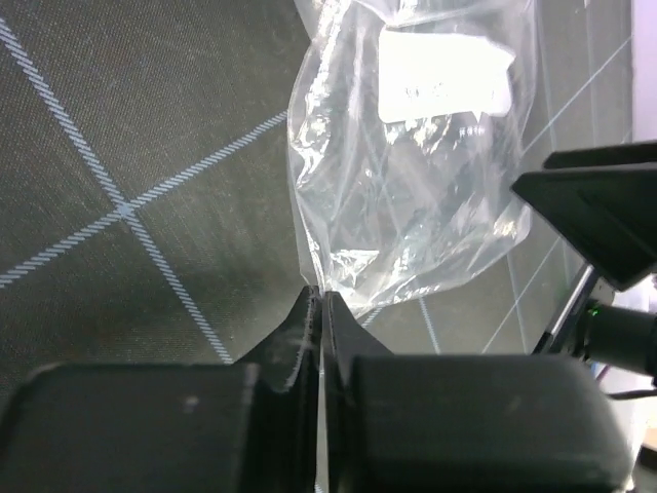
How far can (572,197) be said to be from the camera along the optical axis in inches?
8.43

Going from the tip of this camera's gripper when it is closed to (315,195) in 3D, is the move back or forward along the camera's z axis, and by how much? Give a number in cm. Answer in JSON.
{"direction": "forward", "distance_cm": 2.2}

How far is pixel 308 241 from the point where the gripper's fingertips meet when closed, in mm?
32

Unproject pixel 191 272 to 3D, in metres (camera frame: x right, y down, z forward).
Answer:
(-0.048, 0.008, 0.140)

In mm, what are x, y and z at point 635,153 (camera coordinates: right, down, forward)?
(190, -59, 246)

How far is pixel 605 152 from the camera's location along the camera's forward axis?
25.7 cm

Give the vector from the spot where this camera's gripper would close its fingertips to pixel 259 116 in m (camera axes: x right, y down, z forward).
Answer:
(-0.023, -0.068, 0.001)

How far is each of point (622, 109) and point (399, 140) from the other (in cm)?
41.7

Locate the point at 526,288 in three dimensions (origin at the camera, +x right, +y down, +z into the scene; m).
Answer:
(0.166, 0.033, 0.338)

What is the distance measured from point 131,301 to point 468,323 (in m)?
0.222

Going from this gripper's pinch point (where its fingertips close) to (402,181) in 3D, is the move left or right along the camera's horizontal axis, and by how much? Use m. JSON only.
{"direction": "right", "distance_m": 0.041}

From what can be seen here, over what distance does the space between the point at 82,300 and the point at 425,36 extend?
196 millimetres

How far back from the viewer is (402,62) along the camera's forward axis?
0.197 metres

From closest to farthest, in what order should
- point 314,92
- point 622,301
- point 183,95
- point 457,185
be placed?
point 183,95
point 314,92
point 457,185
point 622,301

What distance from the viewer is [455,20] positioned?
0.728 feet

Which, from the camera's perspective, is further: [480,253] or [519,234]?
[519,234]

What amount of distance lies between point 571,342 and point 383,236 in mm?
314

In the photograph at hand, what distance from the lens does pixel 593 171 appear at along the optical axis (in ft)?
0.672

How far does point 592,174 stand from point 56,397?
0.239 metres

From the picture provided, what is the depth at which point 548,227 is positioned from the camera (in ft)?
1.166

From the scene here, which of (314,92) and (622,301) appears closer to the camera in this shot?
(314,92)

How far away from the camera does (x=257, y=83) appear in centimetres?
14.8

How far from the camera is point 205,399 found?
0.032m

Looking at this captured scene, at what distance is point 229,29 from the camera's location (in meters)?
0.139

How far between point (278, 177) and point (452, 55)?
13.4 cm

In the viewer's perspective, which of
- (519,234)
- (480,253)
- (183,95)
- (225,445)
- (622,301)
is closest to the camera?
(225,445)

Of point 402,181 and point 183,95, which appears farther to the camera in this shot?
point 402,181
